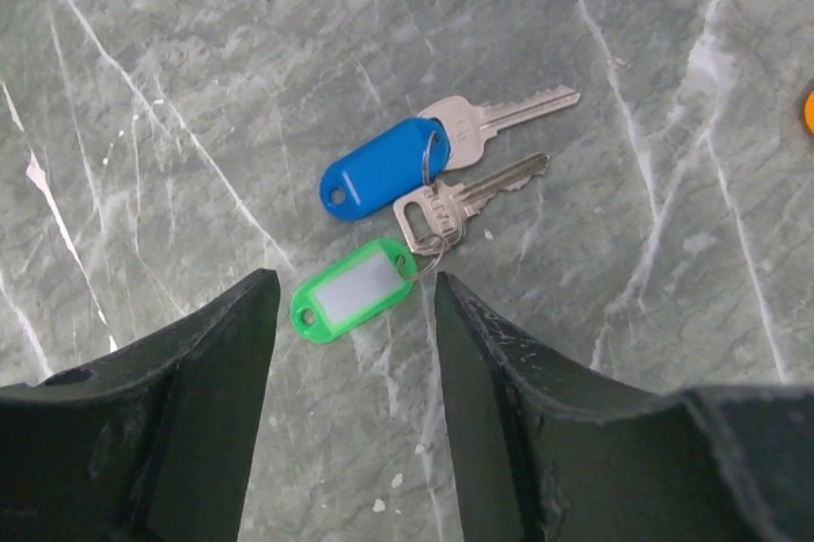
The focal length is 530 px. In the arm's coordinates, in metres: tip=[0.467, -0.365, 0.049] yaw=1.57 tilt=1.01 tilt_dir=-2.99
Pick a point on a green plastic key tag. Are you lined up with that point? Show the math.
Green plastic key tag: at (362, 284)
Spot straight below the gripper: (404, 286)
Gap right in the image ~ -0.015 m
Gap up in the image ~ 0.001 m
Image right, in the arm's axes = (cos(yaw), sin(yaw)) = (cos(1.57), sin(1.57)) = (0.001, 1.000)
Image up, in the arm's axes = (-sin(yaw), cos(yaw)) = (-1.000, 0.001)
Move = gap right * image right + gap up * image up = -0.015 * (0.001, 1.000) + 0.001 * (-1.000, 0.001) = (-0.001, -0.015) m
Target = tip + move = (0.467, -0.365) + (-0.001, -0.015) = (0.466, -0.380) m
Distance to move = sqrt((-0.001)**2 + (-0.015)**2) = 0.015 m
Lined up (within 0.02 m)? 0.015 < 0.02, so yes
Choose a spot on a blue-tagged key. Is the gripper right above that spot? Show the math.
Blue-tagged key: at (381, 171)
Spot straight below the gripper: (404, 286)
Gap right in the image ~ -0.007 m
Gap up in the image ~ 0.038 m
Image right, in the arm's axes = (cos(yaw), sin(yaw)) = (cos(1.57), sin(1.57)) = (0.001, 1.000)
Image up, in the arm's axes = (-sin(yaw), cos(yaw)) = (-1.000, 0.001)
Move = gap right * image right + gap up * image up = -0.007 * (0.001, 1.000) + 0.038 * (-1.000, 0.001) = (-0.038, -0.007) m
Target = tip + move = (0.467, -0.365) + (-0.038, -0.007) = (0.429, -0.372) m
Distance to move = sqrt((-0.038)**2 + (-0.007)**2) = 0.039 m
Lined up (within 0.02 m)? 0.039 >= 0.02, so no
